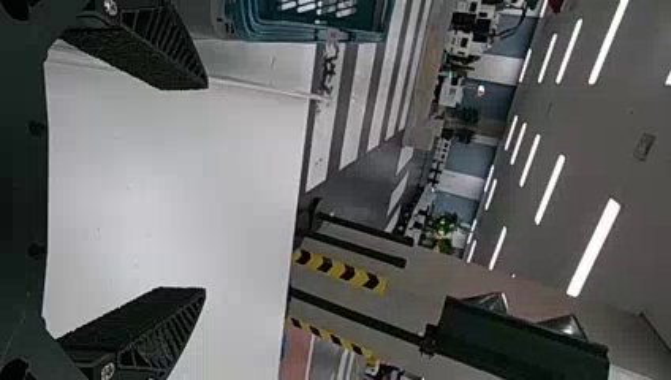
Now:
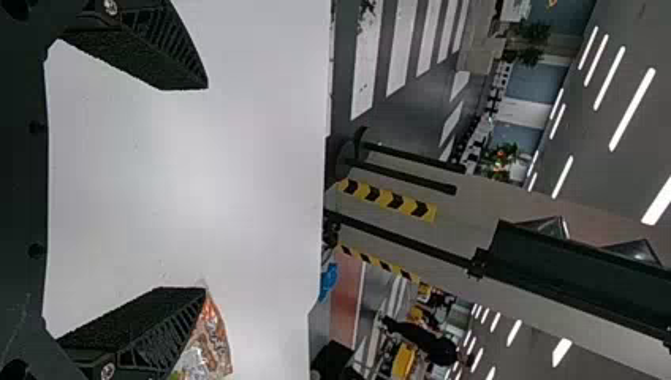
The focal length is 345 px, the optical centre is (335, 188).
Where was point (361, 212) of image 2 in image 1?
[313, 284]
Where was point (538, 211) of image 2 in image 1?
[480, 283]
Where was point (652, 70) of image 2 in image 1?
[562, 157]
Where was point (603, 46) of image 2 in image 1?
[523, 132]
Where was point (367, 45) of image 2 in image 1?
[324, 123]
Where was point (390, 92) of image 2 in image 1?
[342, 166]
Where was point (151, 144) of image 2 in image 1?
[144, 263]
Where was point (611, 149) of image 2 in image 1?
[537, 223]
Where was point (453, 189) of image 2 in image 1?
[402, 262]
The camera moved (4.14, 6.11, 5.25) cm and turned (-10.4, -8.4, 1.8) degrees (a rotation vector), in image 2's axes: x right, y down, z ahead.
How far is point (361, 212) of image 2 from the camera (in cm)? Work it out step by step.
In image 1: (313, 284)
Lens distortion: small
Without the rotation = (313, 284) rotated by (10.4, 8.4, -1.8) degrees = (366, 219)
Disparity in y = 219 - 212 = 7 px, too small to triangulate
Depth ≈ 283.7 cm
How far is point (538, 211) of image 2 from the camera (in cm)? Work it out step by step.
In image 1: (480, 283)
Lens distortion: small
Without the rotation = (480, 283) rotated by (10.4, 8.4, -1.8) degrees = (540, 217)
Disparity in y = 217 - 211 = 6 px, too small to triangulate
Depth ≈ 259.4 cm
